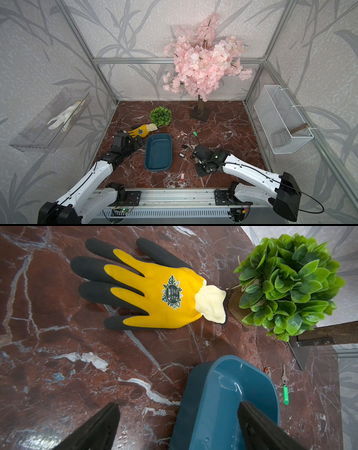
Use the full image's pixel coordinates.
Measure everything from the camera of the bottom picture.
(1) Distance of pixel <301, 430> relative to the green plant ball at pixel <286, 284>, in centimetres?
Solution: roughly 42.4 cm
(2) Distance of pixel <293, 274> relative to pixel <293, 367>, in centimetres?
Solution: roughly 35.3 cm
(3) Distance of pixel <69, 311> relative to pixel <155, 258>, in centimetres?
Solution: roughly 14.0 cm
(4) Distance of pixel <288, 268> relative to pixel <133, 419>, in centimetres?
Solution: roughly 26.8 cm
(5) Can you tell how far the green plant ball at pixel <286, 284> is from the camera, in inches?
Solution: roughly 6.5 in
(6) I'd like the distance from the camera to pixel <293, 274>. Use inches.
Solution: roughly 6.2 in
